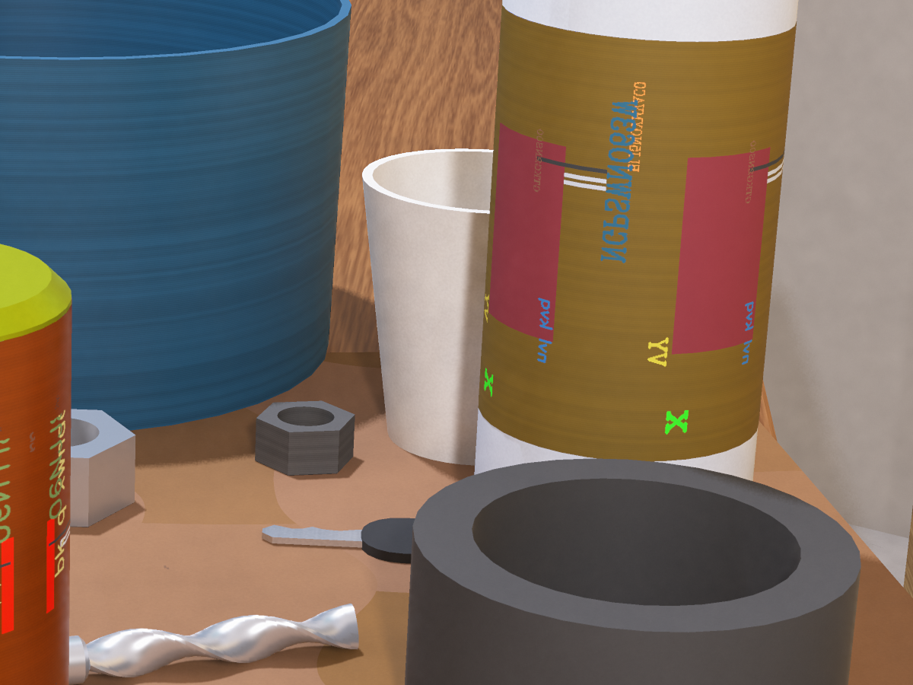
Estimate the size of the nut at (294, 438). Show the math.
Real size ~ 2.9 cm
Edges: (256, 438), (353, 438)
Apparent size = 353 - 256 = 97 px
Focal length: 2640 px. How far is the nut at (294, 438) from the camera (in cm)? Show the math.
Distance from the camera = focal length * real size / apparent size = 2640 * 2.9 / 97 = 78.9 cm
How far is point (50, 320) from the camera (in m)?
0.515
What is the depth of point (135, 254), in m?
0.777
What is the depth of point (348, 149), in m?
1.143
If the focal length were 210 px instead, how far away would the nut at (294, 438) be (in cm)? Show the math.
Distance from the camera = focal length * real size / apparent size = 210 * 2.9 / 97 = 6.3 cm
